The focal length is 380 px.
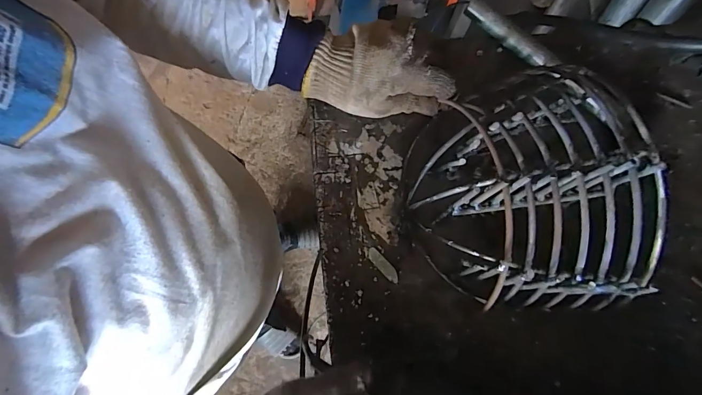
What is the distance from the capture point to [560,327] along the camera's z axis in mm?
374

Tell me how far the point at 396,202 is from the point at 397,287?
8.6 cm

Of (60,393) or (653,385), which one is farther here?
(653,385)

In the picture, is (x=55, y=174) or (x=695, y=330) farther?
(x=695, y=330)

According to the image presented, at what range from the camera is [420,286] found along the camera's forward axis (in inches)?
14.84

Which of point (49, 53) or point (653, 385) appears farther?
point (653, 385)

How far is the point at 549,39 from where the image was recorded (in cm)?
43.9

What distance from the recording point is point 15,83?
0.16 meters

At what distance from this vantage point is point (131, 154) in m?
0.24

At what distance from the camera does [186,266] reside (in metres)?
0.25

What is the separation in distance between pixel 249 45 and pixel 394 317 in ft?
0.92

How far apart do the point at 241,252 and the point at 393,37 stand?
233mm

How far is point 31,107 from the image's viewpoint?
0.566 feet

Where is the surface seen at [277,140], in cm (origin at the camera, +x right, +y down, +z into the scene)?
(-26.2, -20.3, 135.2)

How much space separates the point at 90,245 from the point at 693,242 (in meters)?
0.53

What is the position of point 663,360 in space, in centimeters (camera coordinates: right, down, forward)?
(29.7, 15.5, 36.4)

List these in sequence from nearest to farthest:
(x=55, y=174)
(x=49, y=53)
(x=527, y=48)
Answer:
(x=49, y=53), (x=55, y=174), (x=527, y=48)

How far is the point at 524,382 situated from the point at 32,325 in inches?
14.60

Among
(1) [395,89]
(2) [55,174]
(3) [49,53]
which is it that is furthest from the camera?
(1) [395,89]

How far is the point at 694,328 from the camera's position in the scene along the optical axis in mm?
371

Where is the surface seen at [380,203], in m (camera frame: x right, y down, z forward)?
(0.030, 0.006, 0.391)

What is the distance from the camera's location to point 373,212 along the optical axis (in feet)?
1.27

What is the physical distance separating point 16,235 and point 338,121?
283mm
